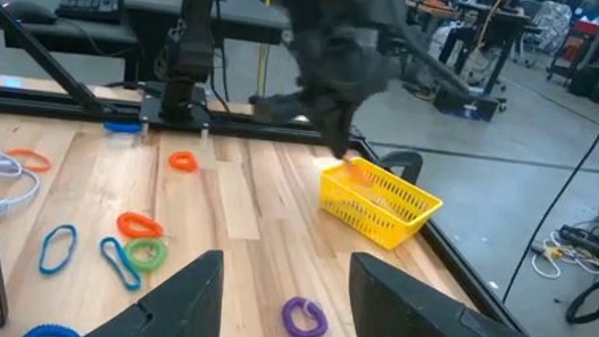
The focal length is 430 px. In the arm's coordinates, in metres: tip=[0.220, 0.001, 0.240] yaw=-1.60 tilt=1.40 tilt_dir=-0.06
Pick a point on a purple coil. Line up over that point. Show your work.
Purple coil: at (308, 305)
Where the gripper would land: below the picture
Gap right in the picture ≈ 0.095 m
Gap up in the picture ≈ 0.251 m
Picture right, in the arm's axes = (cos(yaw), sin(yaw)) = (cos(-1.60), sin(-1.60)) = (-0.029, -1.000)
Picture up, in the arm's axes = (-sin(yaw), cos(yaw)) = (1.000, -0.029)
Move = gap right · picture right + gap up · picture up = 0.095 · (-0.029, -1.000) + 0.251 · (1.000, -0.029) = (0.248, -0.102) m
Goal = tip + move = (0.220, 0.001) + (0.248, -0.102) = (0.468, -0.101) m
Distance to move = √(0.248² + (-0.102)²) = 0.268 m
Lined up before moving (within 0.02 m)? 0.268 ≥ 0.02, so no
